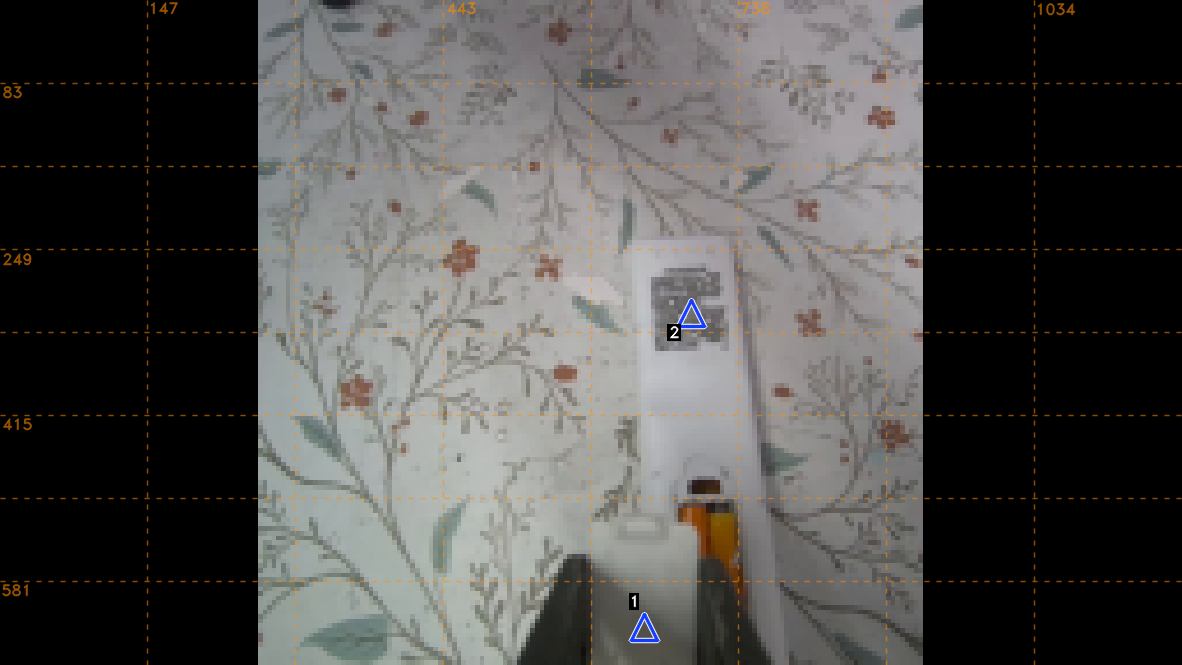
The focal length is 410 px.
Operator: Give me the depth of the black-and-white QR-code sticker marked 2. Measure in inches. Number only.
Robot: 7
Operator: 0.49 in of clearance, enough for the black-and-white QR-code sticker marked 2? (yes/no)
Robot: no
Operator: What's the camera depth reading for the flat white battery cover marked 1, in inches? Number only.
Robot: 3
